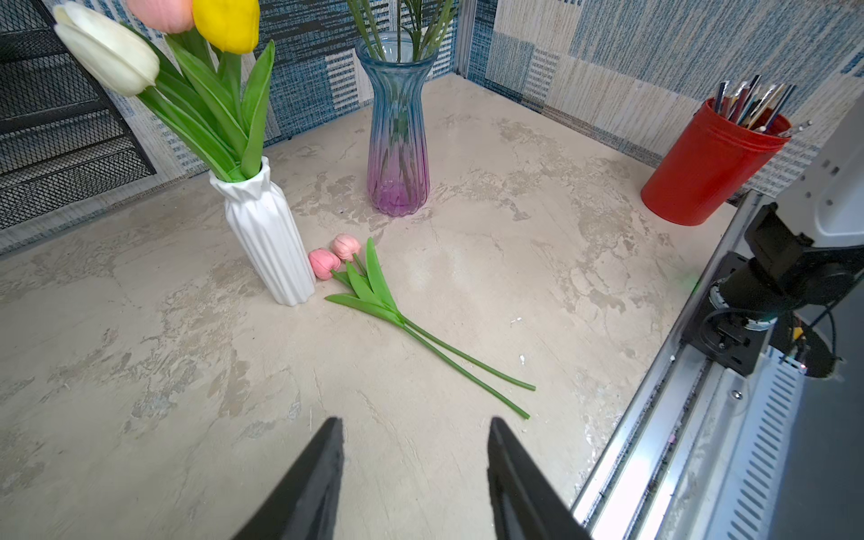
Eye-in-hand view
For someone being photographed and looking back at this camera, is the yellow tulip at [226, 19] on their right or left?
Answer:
right
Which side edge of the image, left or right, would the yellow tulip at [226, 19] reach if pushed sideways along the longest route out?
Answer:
right
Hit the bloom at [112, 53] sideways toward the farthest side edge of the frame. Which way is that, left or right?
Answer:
right
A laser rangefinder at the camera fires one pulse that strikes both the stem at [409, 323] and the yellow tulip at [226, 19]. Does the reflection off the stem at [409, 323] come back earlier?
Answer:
no
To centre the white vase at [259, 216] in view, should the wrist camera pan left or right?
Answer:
left
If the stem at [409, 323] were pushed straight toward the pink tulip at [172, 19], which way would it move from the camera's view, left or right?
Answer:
left
